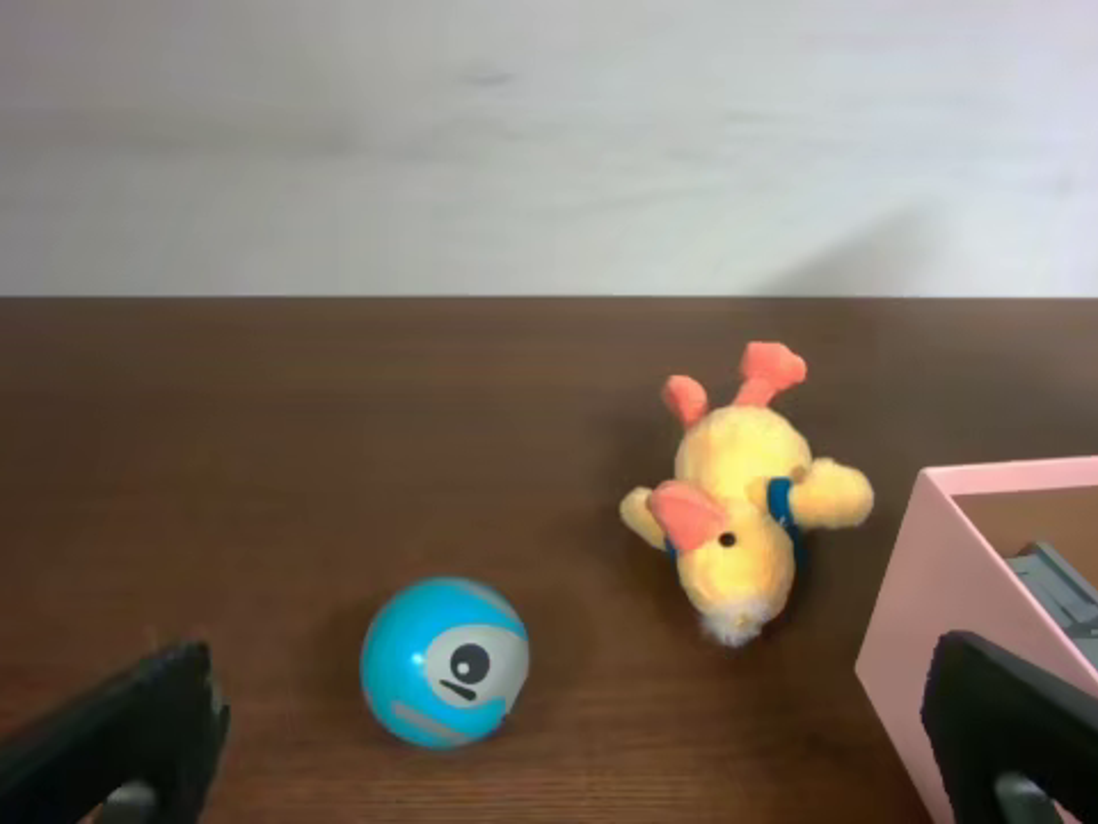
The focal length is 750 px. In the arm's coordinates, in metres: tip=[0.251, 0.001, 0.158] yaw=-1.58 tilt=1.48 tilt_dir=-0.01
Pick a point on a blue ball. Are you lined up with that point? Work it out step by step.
Blue ball: at (444, 655)
Where the gripper would land if lowered straight down: below the picture
Gap right in the picture: about -0.041 m
Gap up in the picture: about 0.100 m
Picture right, in the arm's axes = (cos(yaw), sin(yaw)) = (cos(-1.58), sin(-1.58)) = (-0.009, -1.000)
Picture up, in the arm's axes = (-sin(yaw), cos(yaw)) = (1.000, -0.009)
Move = gap right * picture right + gap up * picture up = -0.041 * (-0.009, -1.000) + 0.100 * (1.000, -0.009) = (0.100, 0.040) m
Goal = tip + move = (0.251, 0.001) + (0.100, 0.040) = (0.351, 0.041) m
Distance to move = sqrt(0.100^2 + 0.040^2) = 0.108 m
Lined up (within 0.02 m)? 0.108 >= 0.02, so no
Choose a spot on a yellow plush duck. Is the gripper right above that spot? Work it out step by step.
Yellow plush duck: at (753, 493)
Where the gripper would land if lowered straight down: below the picture
Gap right in the picture: about 0.079 m
Gap up in the picture: about 0.197 m
Picture right, in the arm's axes = (cos(yaw), sin(yaw)) = (cos(-1.58), sin(-1.58)) = (-0.009, -1.000)
Picture up, in the arm's axes = (-sin(yaw), cos(yaw)) = (1.000, -0.009)
Move = gap right * picture right + gap up * picture up = 0.079 * (-0.009, -1.000) + 0.197 * (1.000, -0.009) = (0.196, -0.081) m
Goal = tip + move = (0.251, 0.001) + (0.196, -0.081) = (0.447, -0.080) m
Distance to move = sqrt(0.196^2 + (-0.081)^2) = 0.212 m
Lined up (within 0.02 m)? 0.212 >= 0.02, so no
